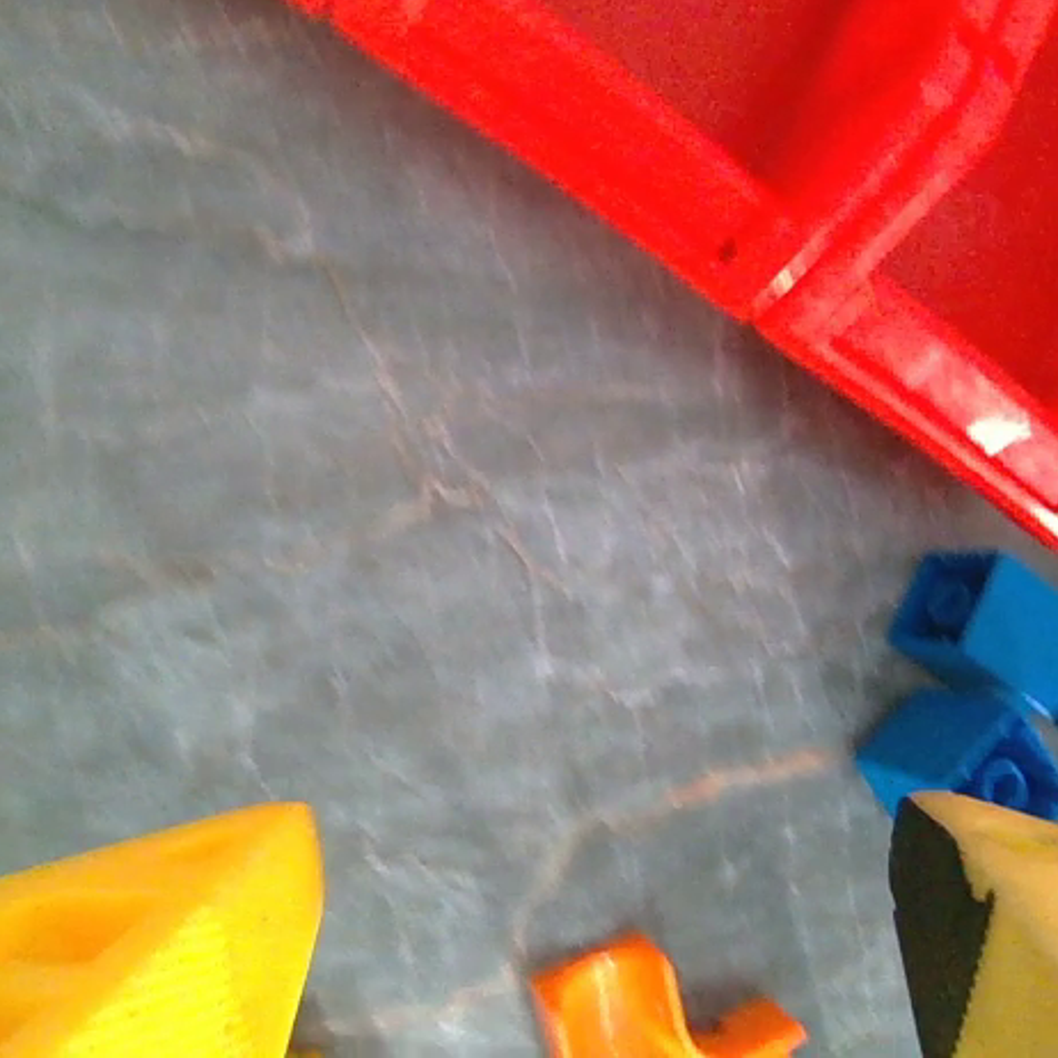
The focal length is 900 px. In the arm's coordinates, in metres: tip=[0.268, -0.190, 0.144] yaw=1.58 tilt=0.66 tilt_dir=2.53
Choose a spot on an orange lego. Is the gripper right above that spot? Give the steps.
Orange lego: at (612, 1001)
Spot straight below the gripper: (378, 694)
Offset right in the picture ≈ 0.055 m
Offset up in the picture ≈ -0.078 m
Picture right, in the arm's axes = (cos(yaw), sin(yaw)) = (cos(1.58), sin(1.58)) = (-0.009, 1.000)
Picture up, in the arm's axes = (-sin(yaw), cos(yaw)) = (-1.000, -0.009)
Move = offset right · picture right + offset up · picture up = 0.055 · (-0.009, 1.000) + (-0.078) · (-1.000, -0.009) = (0.078, 0.056) m
Goal = tip + move = (0.268, -0.190) + (0.078, 0.056) = (0.346, -0.134) m
Distance to move = √(0.078² + 0.056²) = 0.096 m
Lined up (within 0.02 m)? 0.096 ≥ 0.02, so no
